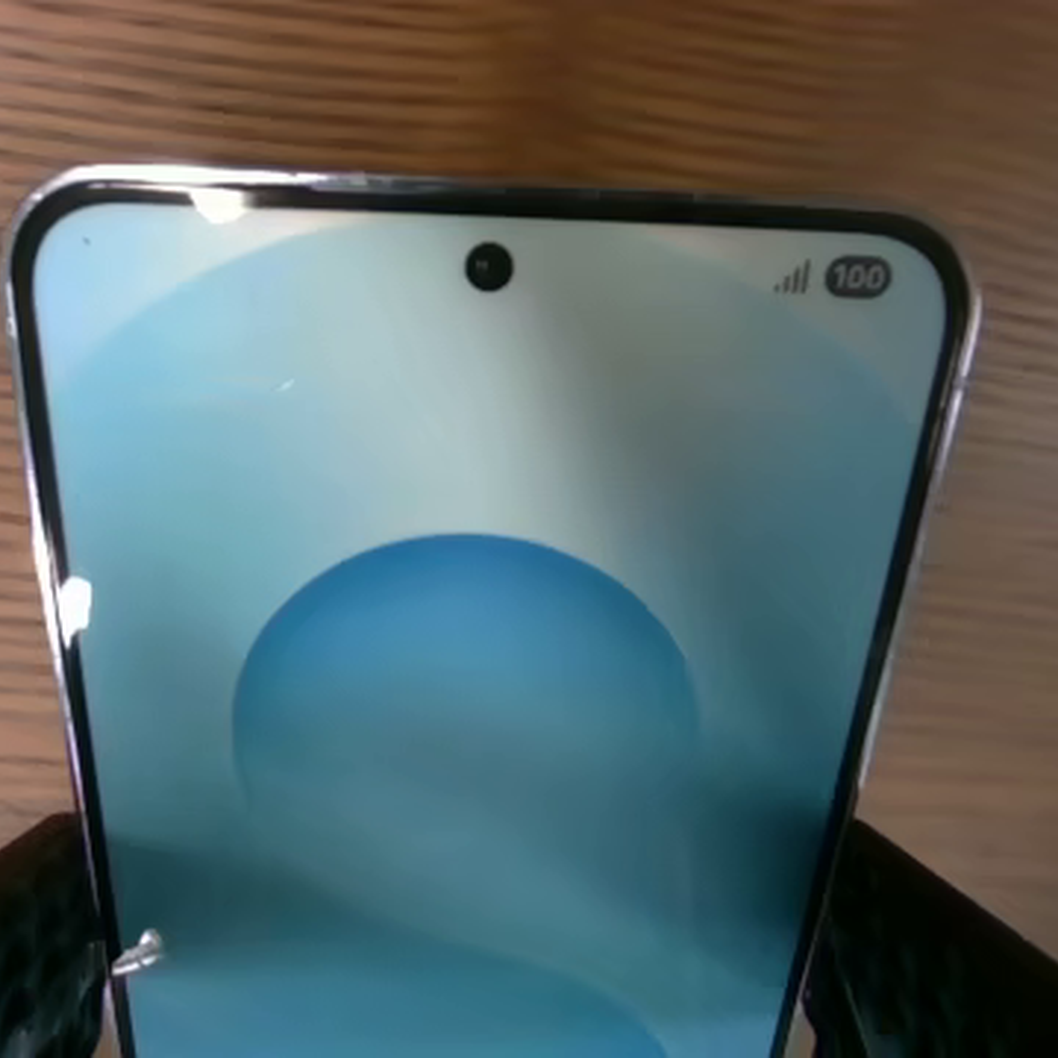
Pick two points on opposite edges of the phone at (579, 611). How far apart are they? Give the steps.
Physical span ≈ 6.8 cm
Edges: (48, 611), (897, 611)
Apparent span = 897 − 48 = 849 px
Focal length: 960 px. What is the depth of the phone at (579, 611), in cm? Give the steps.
Distance from the camera = focal length × physical span ÷ apparent span = 960 × 6.8 ÷ 849 = 7.7 cm
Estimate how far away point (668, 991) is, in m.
0.089
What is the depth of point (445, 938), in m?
0.087
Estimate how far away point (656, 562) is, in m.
0.075
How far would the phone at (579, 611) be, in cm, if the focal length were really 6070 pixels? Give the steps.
Distance from the camera = focal length × physical span ÷ apparent span = 6070 × 6.8 ÷ 849 = 48.6 cm
